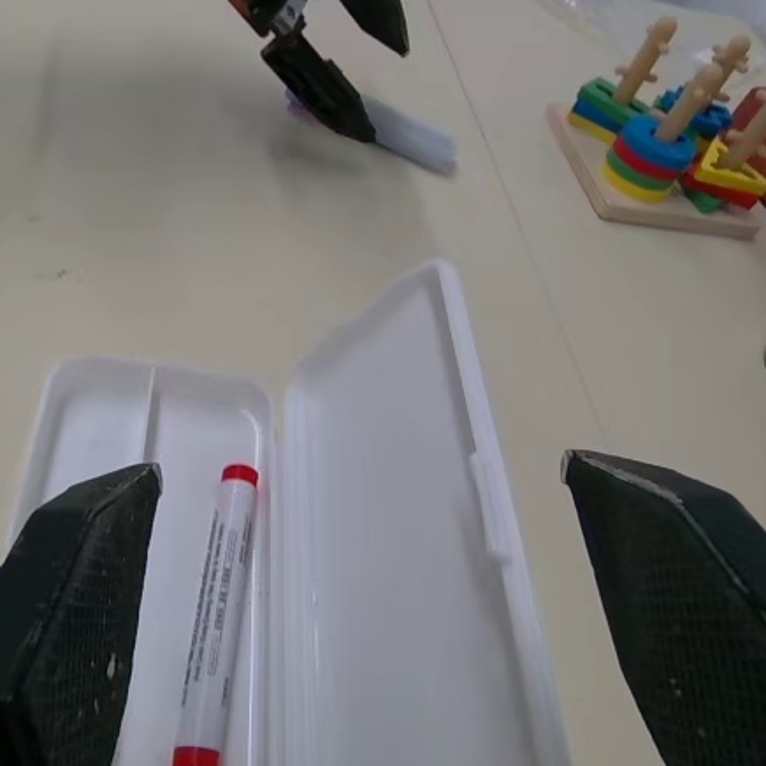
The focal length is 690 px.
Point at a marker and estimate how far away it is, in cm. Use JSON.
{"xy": [211, 659], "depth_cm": 21.3}
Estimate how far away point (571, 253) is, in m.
0.420
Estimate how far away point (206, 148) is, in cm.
38.3
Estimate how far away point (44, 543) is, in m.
0.073
